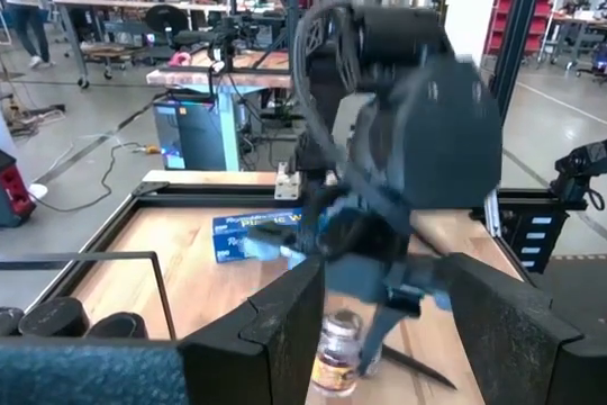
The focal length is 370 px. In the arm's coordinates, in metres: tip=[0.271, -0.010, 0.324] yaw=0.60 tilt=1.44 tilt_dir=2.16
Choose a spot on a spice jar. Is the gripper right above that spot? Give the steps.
Spice jar: at (335, 376)
Spot straight below the gripper: below the picture
Gap right in the picture ≈ -0.012 m
Gap up in the picture ≈ 0.099 m
Picture right, in the arm's axes = (cos(yaw), sin(yaw)) = (cos(0.60), sin(0.60)) = (0.825, 0.565)
Picture up, in the arm's axes = (-sin(yaw), cos(yaw)) = (-0.565, 0.825)
Move = gap right * picture right + gap up * picture up = -0.012 * (0.825, 0.565) + 0.099 * (-0.565, 0.825) = (-0.066, 0.075) m
New position = tip + move = (0.271, -0.010) + (-0.066, 0.075) = (0.205, 0.065) m
Distance to move = sqrt((-0.066)^2 + 0.075^2) = 0.100 m
Lined up (within 0.02 m)? 0.100 >= 0.02, so no
